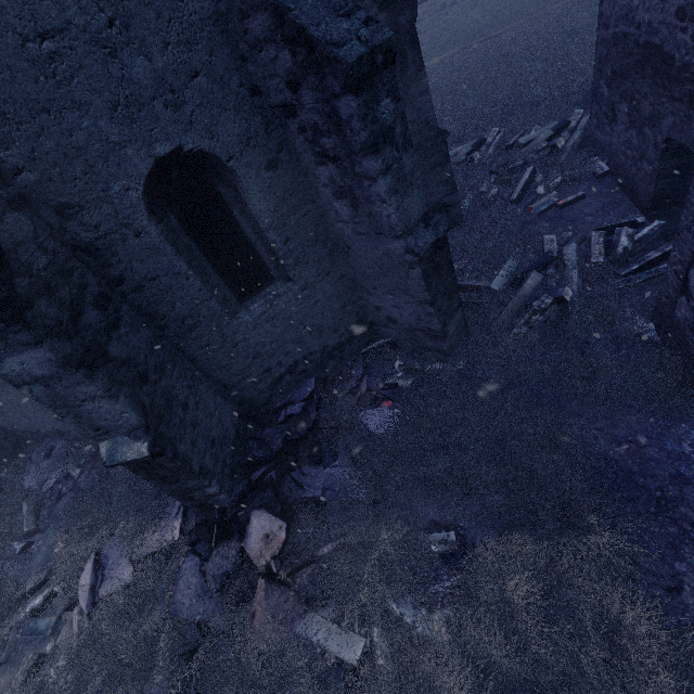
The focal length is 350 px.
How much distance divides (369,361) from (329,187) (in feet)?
9.36

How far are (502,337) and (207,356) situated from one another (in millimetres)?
4111

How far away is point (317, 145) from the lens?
3650 mm

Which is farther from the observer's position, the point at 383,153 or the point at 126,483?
the point at 126,483

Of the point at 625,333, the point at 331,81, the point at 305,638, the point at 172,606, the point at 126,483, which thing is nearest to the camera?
the point at 331,81

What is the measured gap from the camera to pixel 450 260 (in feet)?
14.9

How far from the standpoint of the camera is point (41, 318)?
9.43 feet

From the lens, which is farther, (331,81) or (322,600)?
(322,600)

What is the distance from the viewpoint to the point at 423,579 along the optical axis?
11.7 ft

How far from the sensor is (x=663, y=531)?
3307 millimetres

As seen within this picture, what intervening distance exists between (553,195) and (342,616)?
837cm

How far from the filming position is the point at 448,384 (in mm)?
4883

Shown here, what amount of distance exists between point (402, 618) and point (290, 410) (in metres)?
2.92

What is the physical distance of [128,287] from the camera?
388 cm

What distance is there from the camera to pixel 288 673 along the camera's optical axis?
3379mm

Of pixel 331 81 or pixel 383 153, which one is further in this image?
pixel 383 153

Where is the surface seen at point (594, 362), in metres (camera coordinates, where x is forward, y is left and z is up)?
(4.51, -3.22, -0.20)

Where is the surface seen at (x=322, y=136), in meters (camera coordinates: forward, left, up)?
(3.53, 0.25, 2.15)

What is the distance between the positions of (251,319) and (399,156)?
270 centimetres

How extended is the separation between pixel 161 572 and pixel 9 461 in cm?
570

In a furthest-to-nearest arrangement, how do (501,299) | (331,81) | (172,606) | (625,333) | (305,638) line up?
(501,299), (625,333), (172,606), (305,638), (331,81)

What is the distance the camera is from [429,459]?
4316 mm

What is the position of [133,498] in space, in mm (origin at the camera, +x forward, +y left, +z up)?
(5605, 3442, -2444)
